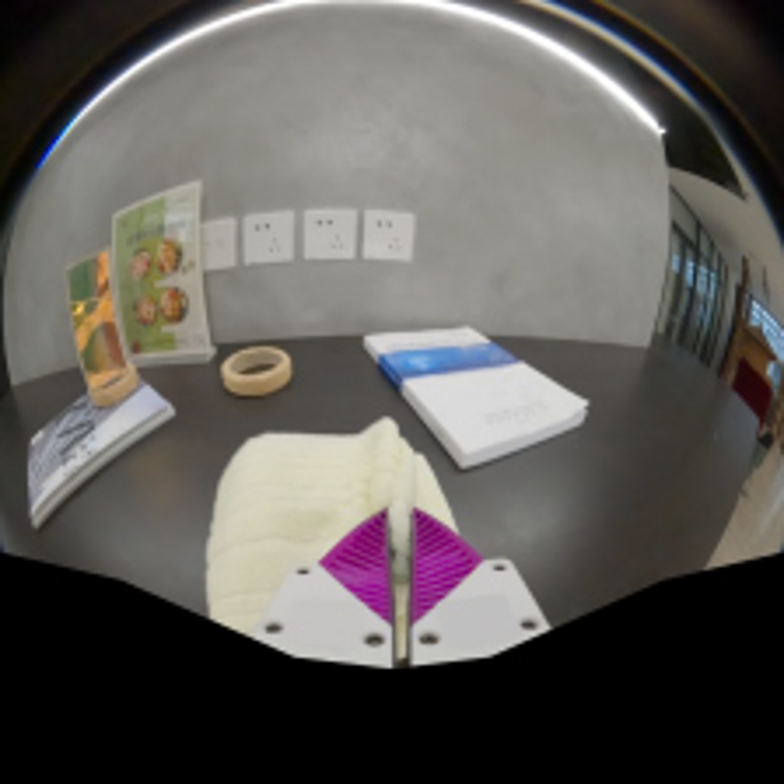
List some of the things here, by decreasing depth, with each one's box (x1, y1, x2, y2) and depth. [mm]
- white wall socket: [364, 210, 416, 262]; 480 mm
- white wall socket: [304, 210, 357, 259]; 454 mm
- white wall socket: [242, 210, 294, 266]; 435 mm
- white wall socket: [200, 217, 238, 273]; 416 mm
- beige tape roll: [220, 346, 294, 396]; 389 mm
- white paper stack: [364, 329, 588, 469]; 332 mm

